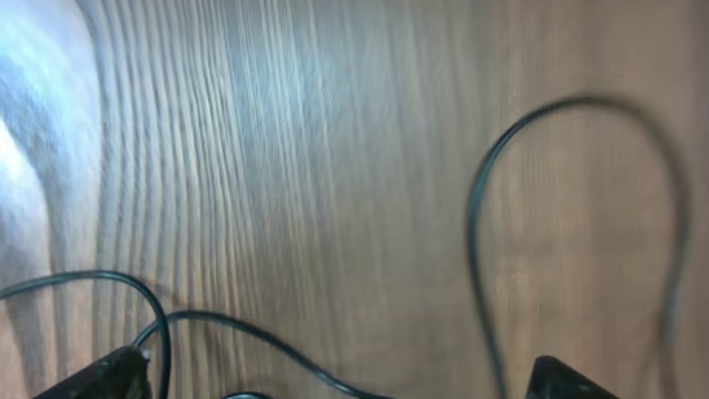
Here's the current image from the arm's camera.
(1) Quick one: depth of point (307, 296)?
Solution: It's roughly 22.7 cm from the lens.
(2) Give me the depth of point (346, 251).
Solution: Somewhere near 22.9 cm.
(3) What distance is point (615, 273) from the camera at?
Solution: Looks like 24.8 cm.
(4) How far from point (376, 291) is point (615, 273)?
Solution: They're about 12.0 cm apart.
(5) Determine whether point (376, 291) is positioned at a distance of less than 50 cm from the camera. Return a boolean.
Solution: true
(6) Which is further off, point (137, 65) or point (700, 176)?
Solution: point (700, 176)
